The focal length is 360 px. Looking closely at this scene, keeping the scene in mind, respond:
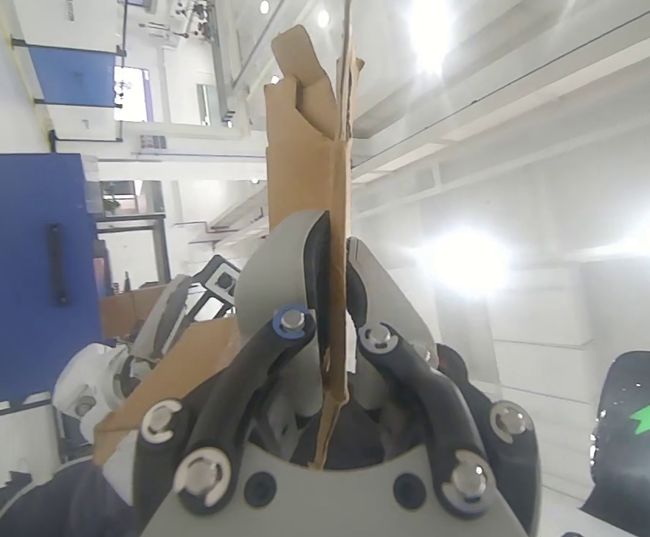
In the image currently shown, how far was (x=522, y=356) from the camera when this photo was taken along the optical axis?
489.8 cm

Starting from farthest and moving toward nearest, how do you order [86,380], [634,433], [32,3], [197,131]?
1. [197,131]
2. [32,3]
3. [634,433]
4. [86,380]

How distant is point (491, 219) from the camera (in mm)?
4825

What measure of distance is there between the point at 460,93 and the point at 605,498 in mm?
4898

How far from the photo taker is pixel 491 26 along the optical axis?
146.31 inches

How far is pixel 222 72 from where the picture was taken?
226.67 inches

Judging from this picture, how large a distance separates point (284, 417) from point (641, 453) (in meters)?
0.549

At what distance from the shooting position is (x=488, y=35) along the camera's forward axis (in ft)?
12.415

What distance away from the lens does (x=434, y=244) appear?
5773 millimetres

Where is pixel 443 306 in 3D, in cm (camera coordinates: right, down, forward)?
(195.3, 63.4, 583.1)

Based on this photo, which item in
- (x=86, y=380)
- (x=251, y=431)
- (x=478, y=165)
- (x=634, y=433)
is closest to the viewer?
(x=251, y=431)

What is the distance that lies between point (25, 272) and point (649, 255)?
4803 millimetres

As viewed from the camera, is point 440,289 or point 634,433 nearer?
point 634,433

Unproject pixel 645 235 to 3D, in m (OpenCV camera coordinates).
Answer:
(3.327, -0.332, 3.410)

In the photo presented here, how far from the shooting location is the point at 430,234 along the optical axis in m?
5.811

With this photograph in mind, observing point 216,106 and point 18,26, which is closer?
point 18,26

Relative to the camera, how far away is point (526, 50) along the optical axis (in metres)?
3.556

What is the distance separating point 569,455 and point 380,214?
4.543 m

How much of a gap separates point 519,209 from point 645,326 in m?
1.894

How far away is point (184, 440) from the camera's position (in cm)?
7.3

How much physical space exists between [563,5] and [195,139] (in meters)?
5.301

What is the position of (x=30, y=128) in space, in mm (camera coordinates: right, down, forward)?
(-3621, -1707, 4180)

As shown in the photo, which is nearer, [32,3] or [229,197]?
[32,3]
